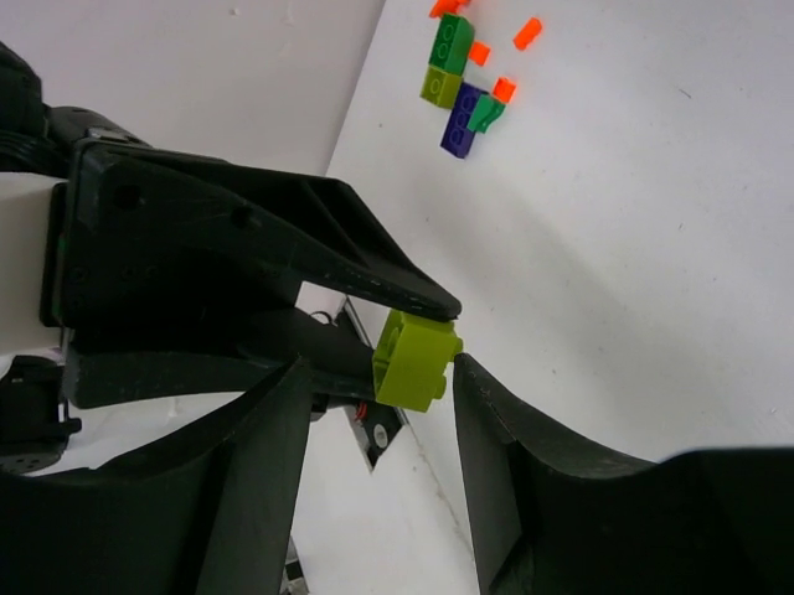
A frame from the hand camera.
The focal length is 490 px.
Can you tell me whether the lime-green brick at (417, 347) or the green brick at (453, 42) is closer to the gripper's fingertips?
the lime-green brick
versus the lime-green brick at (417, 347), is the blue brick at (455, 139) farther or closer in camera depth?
farther
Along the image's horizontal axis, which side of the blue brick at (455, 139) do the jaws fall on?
left
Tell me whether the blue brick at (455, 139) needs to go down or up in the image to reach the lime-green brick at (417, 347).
down
